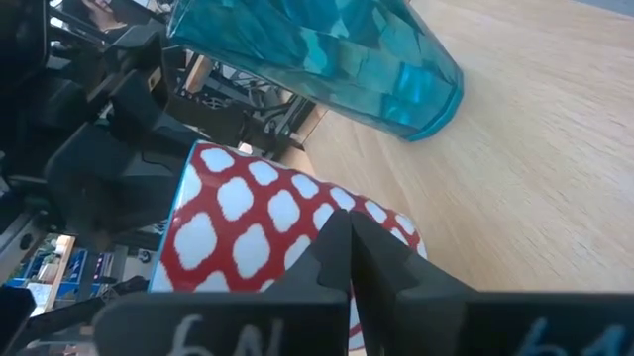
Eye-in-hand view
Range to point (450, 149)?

8 in

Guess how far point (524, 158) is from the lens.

7 in

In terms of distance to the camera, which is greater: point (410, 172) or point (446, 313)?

point (410, 172)

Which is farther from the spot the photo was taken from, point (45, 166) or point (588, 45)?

point (588, 45)

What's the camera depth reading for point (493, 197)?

7 in

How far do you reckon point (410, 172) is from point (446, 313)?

7 in

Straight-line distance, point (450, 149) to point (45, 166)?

8 in

